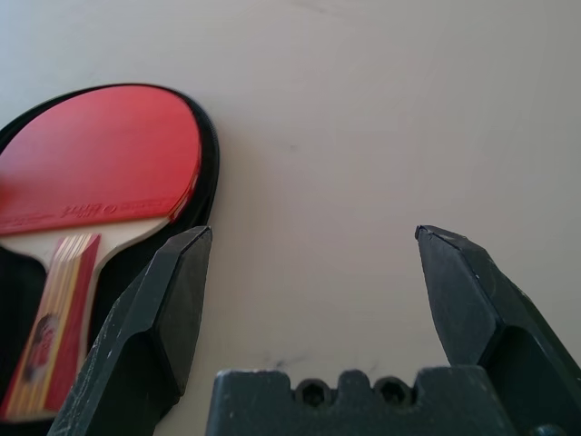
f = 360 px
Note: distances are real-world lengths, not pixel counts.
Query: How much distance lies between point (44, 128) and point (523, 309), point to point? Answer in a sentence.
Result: The distance separating point (44, 128) and point (523, 309) is roughly 31.5 centimeters.
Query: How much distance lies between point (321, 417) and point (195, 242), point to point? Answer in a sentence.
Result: The distance separating point (321, 417) and point (195, 242) is roughly 6.6 centimeters.
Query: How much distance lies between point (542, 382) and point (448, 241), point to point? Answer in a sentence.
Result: The distance separating point (542, 382) and point (448, 241) is roughly 4.2 centimeters.
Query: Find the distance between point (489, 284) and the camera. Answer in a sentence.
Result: From where the picture was taken, point (489, 284) is about 8.4 centimeters away.
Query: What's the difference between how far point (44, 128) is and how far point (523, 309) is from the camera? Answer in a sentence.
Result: The distance from the camera to point (44, 128) exceeds that to point (523, 309) by 19.1 centimeters.
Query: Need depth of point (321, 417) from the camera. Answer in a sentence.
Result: From where the picture was taken, point (321, 417) is about 5.5 centimeters away.
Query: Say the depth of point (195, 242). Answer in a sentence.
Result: The depth of point (195, 242) is 10.7 centimeters.
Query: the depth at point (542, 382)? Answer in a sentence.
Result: The picture puts point (542, 382) at a depth of 6.9 centimeters.
